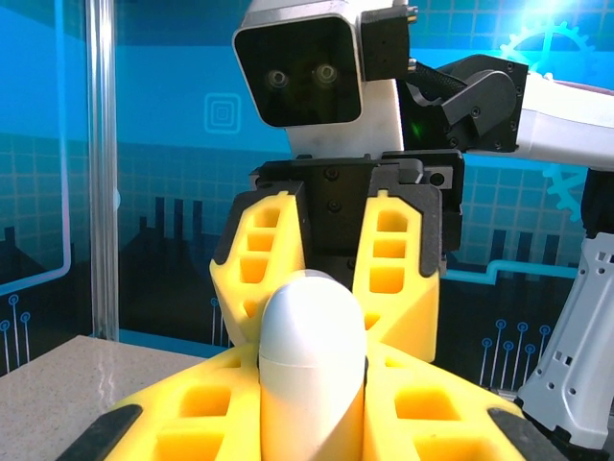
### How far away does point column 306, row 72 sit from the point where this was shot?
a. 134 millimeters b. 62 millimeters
a

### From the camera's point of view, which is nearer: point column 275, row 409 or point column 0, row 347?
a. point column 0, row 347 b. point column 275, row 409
b

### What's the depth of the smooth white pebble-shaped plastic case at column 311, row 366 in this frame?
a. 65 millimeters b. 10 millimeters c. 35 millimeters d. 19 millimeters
a

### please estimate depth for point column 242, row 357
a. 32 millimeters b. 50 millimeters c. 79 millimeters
c

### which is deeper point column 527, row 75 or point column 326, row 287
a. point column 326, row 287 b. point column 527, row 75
b

